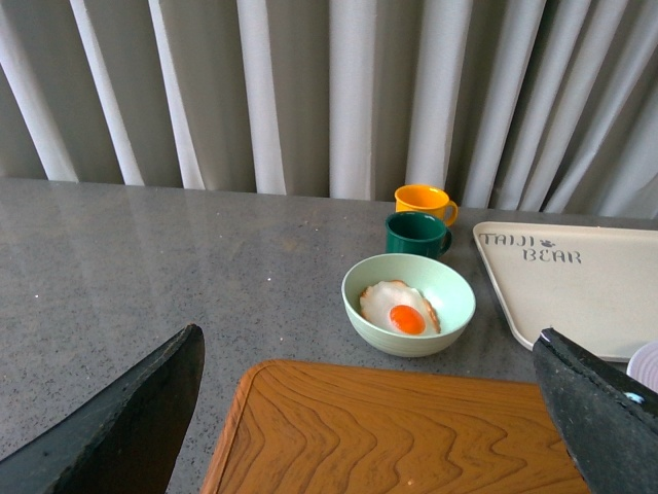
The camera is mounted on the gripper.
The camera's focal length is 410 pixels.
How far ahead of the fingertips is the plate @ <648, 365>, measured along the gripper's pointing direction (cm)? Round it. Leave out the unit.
20
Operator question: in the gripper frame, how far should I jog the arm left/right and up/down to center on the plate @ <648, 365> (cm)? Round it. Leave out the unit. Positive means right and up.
29, -21
